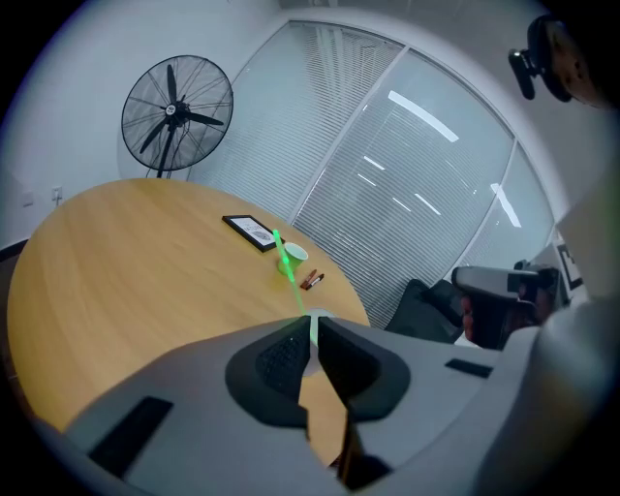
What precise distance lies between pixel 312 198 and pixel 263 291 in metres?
0.711

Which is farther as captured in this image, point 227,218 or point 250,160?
point 250,160

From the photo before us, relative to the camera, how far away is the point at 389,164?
28.58 inches

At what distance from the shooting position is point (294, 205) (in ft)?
2.982

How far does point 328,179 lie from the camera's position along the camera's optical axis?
834mm

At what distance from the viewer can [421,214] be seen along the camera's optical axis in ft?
2.464

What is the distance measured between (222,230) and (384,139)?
3.133 feet

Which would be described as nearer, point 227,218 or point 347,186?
point 227,218

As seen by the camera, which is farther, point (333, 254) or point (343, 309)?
point (333, 254)

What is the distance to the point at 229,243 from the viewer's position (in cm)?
38.2

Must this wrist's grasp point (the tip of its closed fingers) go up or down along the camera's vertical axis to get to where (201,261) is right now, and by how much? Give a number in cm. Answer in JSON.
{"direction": "up", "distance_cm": 2.3}

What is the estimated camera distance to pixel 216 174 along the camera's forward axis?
37.83 inches

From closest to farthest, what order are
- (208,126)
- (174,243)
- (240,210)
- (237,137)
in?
(174,243) < (240,210) < (208,126) < (237,137)

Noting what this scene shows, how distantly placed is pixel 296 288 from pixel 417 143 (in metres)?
1.020

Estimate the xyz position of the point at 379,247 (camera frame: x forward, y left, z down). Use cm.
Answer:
(86.3, -42.3, 0.2)

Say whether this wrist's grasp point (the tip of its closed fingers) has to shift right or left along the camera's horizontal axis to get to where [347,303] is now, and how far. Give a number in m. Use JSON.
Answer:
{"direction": "right", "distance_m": 0.114}

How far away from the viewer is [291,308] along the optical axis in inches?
12.59

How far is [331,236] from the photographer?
91.8cm

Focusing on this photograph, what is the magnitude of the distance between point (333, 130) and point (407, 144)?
447 mm

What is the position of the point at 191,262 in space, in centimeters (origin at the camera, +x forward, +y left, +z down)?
(25.5, 25.0, 3.1)

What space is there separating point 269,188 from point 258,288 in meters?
0.781

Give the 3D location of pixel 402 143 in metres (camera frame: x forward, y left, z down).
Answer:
(0.673, -0.537, -0.610)

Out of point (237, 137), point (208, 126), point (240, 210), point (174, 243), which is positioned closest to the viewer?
point (174, 243)

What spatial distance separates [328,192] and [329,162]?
0.606 ft

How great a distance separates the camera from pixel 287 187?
885mm

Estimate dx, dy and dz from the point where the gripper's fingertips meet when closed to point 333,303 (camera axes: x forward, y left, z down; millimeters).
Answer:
(318, -61, 120)

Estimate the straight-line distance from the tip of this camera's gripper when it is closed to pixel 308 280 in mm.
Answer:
339
